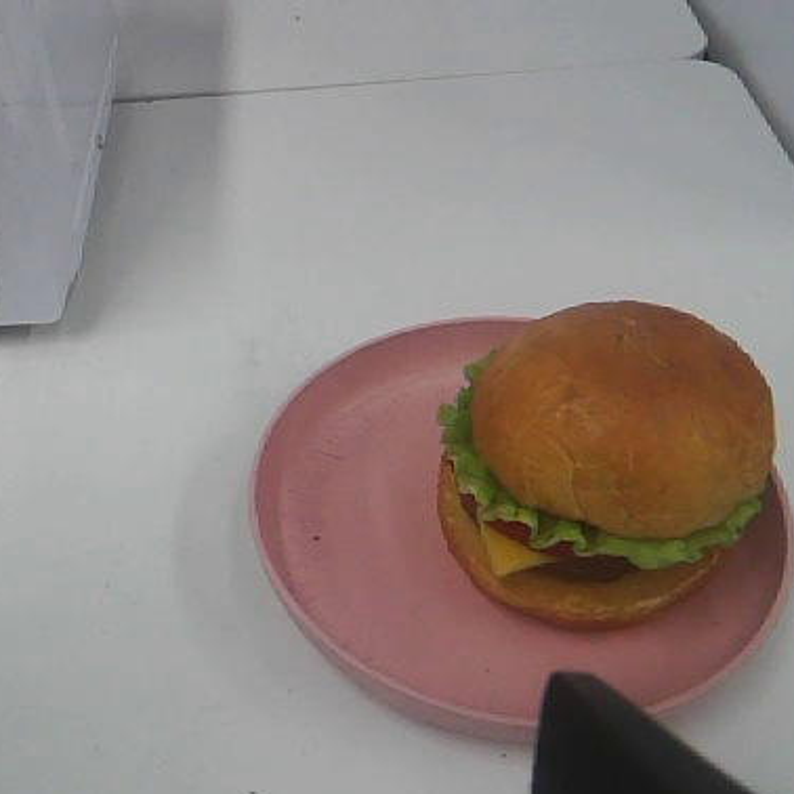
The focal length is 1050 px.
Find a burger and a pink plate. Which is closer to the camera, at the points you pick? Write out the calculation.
Burger: at (612, 440), depth ≈ 34.1 cm
Pink plate: at (364, 572), depth ≈ 42.2 cm
Depths: 34.1 < 42.2
Closer to the camera: burger
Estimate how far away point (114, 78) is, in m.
0.704
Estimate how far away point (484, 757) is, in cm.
36.8
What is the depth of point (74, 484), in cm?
47.5
